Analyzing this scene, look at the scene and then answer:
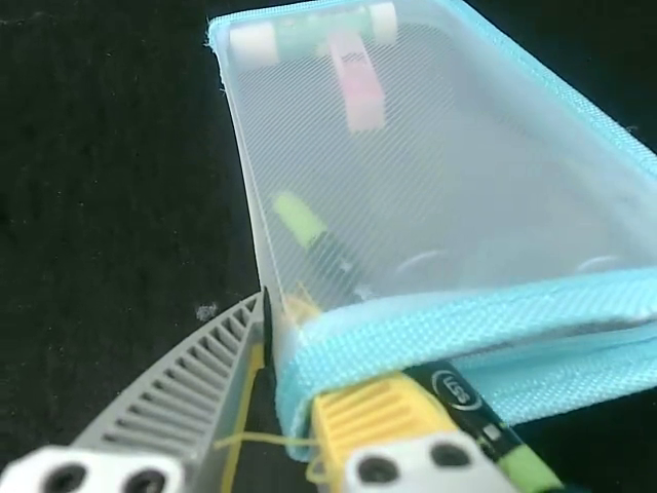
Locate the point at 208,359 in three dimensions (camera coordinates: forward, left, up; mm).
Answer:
(104, 24, -27)

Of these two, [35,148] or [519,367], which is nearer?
[519,367]

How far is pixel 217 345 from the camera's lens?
10.8cm

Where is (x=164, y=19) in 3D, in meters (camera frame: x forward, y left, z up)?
(0.251, 0.082, 0.118)

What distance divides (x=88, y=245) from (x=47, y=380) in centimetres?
7.1

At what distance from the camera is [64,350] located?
9.38 inches

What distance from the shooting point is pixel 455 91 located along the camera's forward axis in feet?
0.76

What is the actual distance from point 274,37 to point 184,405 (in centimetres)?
20.8

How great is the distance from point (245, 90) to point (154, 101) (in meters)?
0.05

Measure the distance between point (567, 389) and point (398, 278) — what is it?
0.07 m

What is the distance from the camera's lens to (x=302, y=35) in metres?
0.25

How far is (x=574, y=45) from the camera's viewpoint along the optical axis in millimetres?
254

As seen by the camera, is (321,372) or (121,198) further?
(121,198)

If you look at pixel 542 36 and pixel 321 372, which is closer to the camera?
pixel 321 372

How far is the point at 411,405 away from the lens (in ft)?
0.29

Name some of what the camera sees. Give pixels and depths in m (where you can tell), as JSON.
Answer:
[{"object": "pouch", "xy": [441, 205], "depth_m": 0.201}, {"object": "yellow-green highlighter", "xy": [309, 231]}]

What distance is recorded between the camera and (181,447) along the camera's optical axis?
0.08 meters

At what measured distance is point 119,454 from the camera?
74 millimetres
